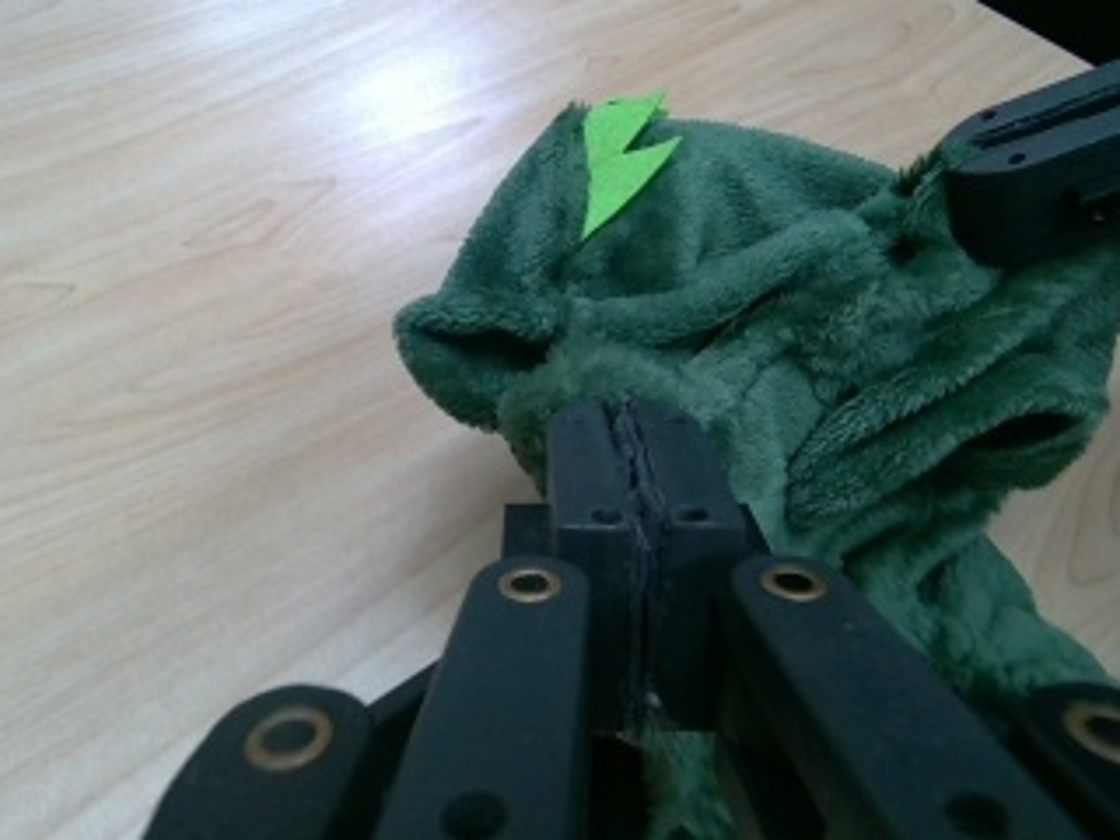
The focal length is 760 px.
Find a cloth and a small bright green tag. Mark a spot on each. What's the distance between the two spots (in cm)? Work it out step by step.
Cloth: at (887, 369), depth ≈ 14.5 cm
Small bright green tag: at (624, 169), depth ≈ 16.1 cm
Gap in the image plane ≈ 6.5 cm
Depth gap = 16.1 − 14.5 = 1.6 cm
Total distance = √(gap in the image plane² + depth gap²) = √(6.5² + 1.6²) = 6.7 cm
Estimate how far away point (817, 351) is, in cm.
14.6
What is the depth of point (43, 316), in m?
0.244
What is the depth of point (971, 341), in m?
0.142
